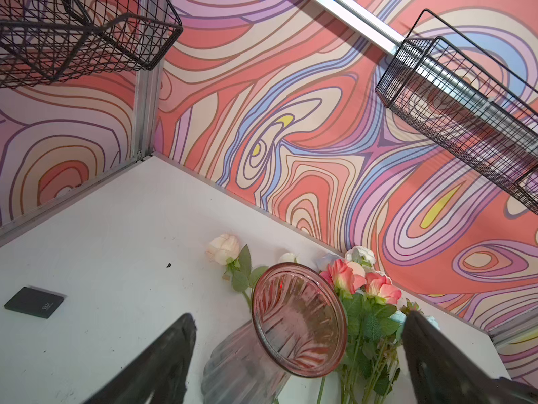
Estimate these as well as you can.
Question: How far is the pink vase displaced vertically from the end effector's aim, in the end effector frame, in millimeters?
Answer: down 136 mm

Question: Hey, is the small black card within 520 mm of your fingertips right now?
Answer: yes

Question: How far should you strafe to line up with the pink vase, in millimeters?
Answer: right 19 mm

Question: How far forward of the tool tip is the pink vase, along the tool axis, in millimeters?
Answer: about 89 mm

